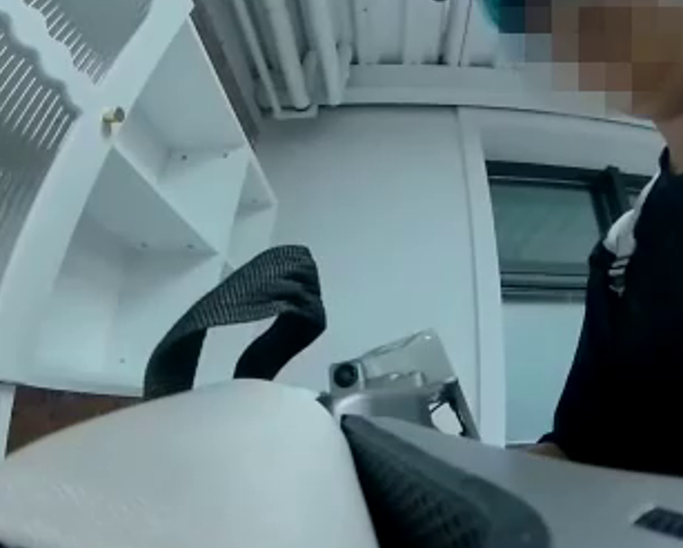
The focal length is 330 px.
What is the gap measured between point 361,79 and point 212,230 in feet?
4.15

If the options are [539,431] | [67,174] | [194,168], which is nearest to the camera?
[67,174]

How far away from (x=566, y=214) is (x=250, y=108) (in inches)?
74.10

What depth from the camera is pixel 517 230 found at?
5.800 feet

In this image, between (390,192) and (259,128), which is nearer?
(390,192)

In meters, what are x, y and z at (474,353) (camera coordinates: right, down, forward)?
(0.496, 0.297, 1.199)

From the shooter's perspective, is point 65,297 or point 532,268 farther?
point 532,268

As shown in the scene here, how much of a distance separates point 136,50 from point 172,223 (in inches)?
12.61

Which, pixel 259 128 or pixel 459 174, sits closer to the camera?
pixel 459 174

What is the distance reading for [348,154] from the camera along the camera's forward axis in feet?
5.10

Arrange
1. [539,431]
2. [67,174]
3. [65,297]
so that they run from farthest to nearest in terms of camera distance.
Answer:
[539,431] → [65,297] → [67,174]

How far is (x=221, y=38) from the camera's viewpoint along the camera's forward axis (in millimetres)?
1147

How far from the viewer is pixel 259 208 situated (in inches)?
43.05

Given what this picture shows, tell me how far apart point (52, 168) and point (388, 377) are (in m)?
0.39

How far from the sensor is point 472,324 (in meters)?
1.24

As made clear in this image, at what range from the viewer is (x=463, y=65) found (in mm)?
1548

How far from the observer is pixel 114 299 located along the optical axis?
68.6 cm

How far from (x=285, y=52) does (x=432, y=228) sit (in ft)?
3.06

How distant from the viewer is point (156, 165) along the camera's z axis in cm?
80.1

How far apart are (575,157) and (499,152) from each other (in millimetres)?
483

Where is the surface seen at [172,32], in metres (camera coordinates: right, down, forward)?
(-0.275, -0.394, 0.436)

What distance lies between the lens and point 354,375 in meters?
0.23

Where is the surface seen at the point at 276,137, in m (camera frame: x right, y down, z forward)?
(-0.333, -0.710, 1.638)
